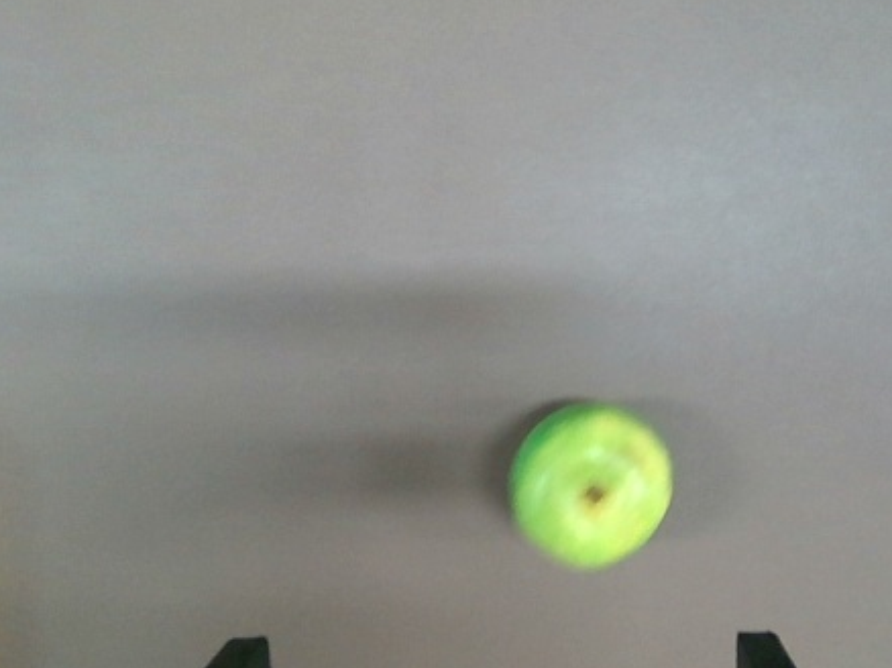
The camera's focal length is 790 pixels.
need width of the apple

Around 83 mm.

